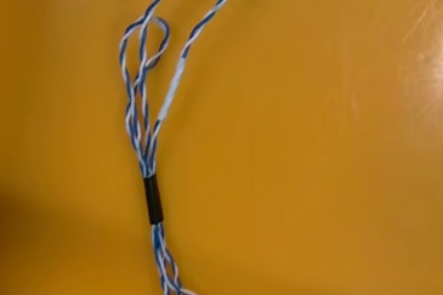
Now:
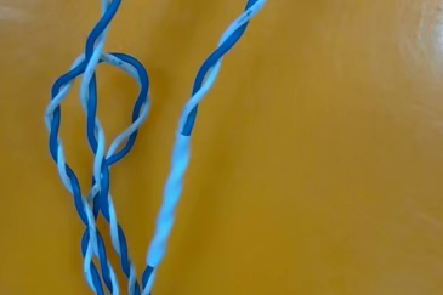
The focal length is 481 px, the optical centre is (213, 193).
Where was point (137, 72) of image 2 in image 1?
[165, 27]
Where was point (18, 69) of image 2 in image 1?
[109, 19]
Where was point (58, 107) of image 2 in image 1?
[127, 39]
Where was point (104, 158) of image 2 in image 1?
[144, 66]
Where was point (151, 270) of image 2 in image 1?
[158, 122]
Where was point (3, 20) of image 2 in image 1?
out of view
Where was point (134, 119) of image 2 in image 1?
[160, 49]
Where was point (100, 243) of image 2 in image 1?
[135, 109]
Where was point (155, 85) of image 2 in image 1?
[172, 35]
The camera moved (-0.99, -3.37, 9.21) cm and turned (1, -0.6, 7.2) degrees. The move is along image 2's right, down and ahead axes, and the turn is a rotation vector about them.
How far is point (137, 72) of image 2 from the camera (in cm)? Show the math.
Same point in image 1: (165, 27)
Lens distortion: small
Without the rotation = (165, 27) rotated by (-1, 0.6, -7.2) degrees = (151, 43)
Shift in y = 43 - 72 = -29 px
Pixels from centre = 43 - 193 = -150 px
Depth = (focal length * move down - pixels from centre * move ahead) / shift = (481 * (-3.37) - (-150) * 9.21) / (-29) = (-1620.97 - (-1381.5)) / (-29) = -239.47 / (-29) = 8.3 cm
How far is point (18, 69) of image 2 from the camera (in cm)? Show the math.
Same point in image 1: (109, 19)
Lens distortion: small
Without the rotation = (109, 19) rotated by (-1, 0.6, -7.2) degrees = (95, 43)
Shift in x = 95 - 18 = 77 px
Pixels from centre = 95 - 213 = -118 px
Depth = (focal length * move right - pixels from centre * move ahead) / shift = (481 * (-0.99) - (-118) * 9.21) / 77 = (-476.19 - (-1086.78)) / 77 = 610.59 / 77 = 7.9 cm
